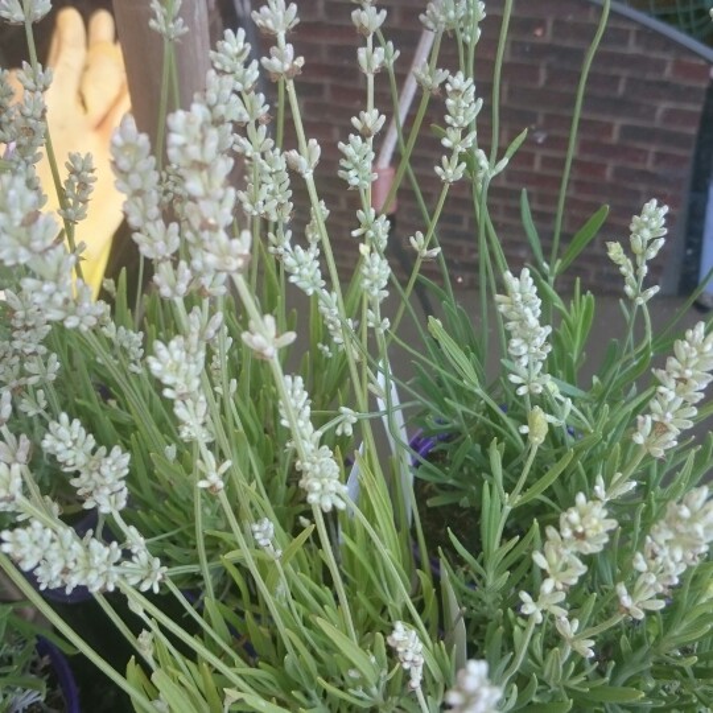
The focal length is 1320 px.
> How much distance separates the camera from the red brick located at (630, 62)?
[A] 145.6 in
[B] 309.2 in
[A] 145.6 in
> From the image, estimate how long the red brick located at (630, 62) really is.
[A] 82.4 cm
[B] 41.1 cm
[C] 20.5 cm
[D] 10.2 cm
[C] 20.5 cm
